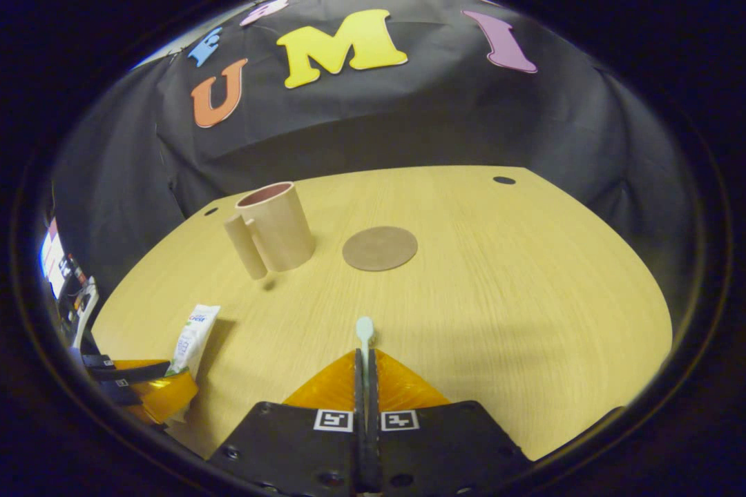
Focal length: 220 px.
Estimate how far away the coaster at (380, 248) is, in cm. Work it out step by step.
Physical size ≈ 9.0 cm
Opposite edges: (342, 249), (417, 249)
Size in the image = 417 - 342 = 75 px
Distance from the camera = focal length × physical size / size in the image = 220 × 9.0 / 75 = 26.4 cm
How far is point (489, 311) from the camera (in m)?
0.161
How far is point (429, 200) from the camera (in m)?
0.360
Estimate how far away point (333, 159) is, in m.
0.556
